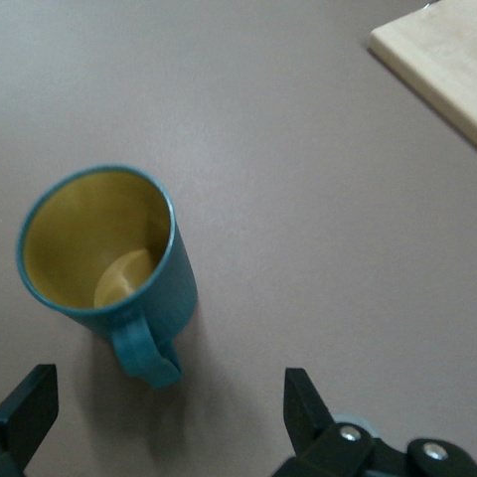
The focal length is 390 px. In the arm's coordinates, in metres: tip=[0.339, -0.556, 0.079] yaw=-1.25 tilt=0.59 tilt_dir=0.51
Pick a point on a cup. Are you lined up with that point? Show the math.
Cup: pixel (108, 258)
Going straight down, the gripper lands at: (197, 405)
Gap right in the picture ≈ -0.059 m
Gap up in the picture ≈ 0.096 m
Picture right, in the arm's axes = (cos(yaw), sin(yaw)) = (cos(-1.25), sin(-1.25)) = (0.315, -0.949)
Picture up, in the arm's axes = (-sin(yaw), cos(yaw)) = (0.949, 0.315)
Move = gap right × picture right + gap up × picture up = -0.059 × (0.315, -0.949) + 0.096 × (0.949, 0.315) = (0.073, 0.086) m
New position = tip + move = (0.339, -0.556) + (0.073, 0.086) = (0.412, -0.470) m
Distance to move = √(0.073² + 0.086²) = 0.113 m
Lined up (within 0.02 m)? 0.113 ≥ 0.02, so no
